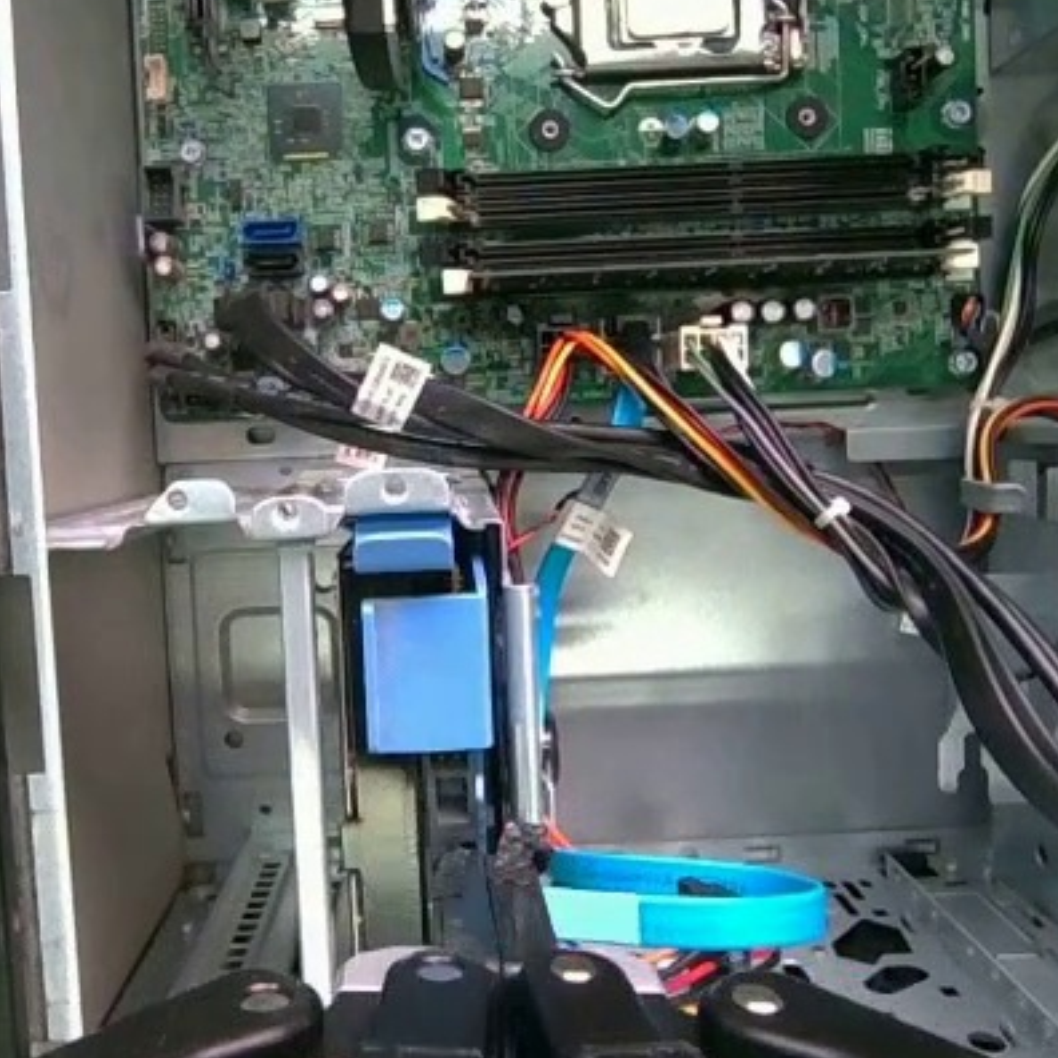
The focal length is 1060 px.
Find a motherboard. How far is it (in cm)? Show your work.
Pixel: (495, 89)
Opposite edges: (142, 116), (976, 116)
Span in pixels = 976 - 142 = 834 px
True span ≈ 24.3 cm
Depth = focal length * true span / span in pixels = 1060 * 24.3 / 834 = 30.9 cm
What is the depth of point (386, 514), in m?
0.18
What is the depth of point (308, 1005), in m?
0.11
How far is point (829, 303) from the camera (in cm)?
30.3
